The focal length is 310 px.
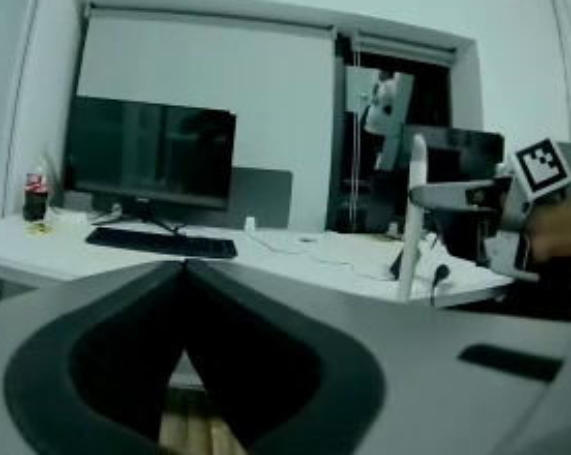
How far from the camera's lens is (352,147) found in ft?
5.383

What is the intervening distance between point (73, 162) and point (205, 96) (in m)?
0.657

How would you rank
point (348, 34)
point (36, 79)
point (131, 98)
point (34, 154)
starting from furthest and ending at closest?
point (348, 34), point (131, 98), point (34, 154), point (36, 79)

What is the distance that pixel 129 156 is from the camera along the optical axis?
3.190ft

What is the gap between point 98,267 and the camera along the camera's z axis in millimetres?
670

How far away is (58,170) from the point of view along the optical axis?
1166mm

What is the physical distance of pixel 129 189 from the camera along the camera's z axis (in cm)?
100.7

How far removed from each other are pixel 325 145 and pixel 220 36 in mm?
726

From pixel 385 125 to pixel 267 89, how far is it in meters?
0.729

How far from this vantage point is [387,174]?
4.251ft

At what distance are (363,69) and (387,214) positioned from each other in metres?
0.801

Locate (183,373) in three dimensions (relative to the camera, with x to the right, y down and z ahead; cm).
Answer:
(-40.2, 65.5, 134.6)

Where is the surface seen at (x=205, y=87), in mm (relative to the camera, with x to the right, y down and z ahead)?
(-337, -614, 1265)

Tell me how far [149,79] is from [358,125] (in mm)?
1099

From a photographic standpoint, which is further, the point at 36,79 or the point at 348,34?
the point at 348,34

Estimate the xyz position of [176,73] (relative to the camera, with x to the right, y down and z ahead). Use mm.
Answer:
(-464, -676, 1211)

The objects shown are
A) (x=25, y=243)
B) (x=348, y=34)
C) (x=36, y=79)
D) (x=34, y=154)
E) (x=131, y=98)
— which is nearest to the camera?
(x=25, y=243)

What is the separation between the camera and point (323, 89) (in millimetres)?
1438

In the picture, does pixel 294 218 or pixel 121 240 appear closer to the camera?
pixel 121 240

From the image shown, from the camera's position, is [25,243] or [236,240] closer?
[25,243]

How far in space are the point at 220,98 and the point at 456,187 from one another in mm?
1170

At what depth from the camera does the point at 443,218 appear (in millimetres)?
412

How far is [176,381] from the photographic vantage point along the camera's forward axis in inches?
52.03
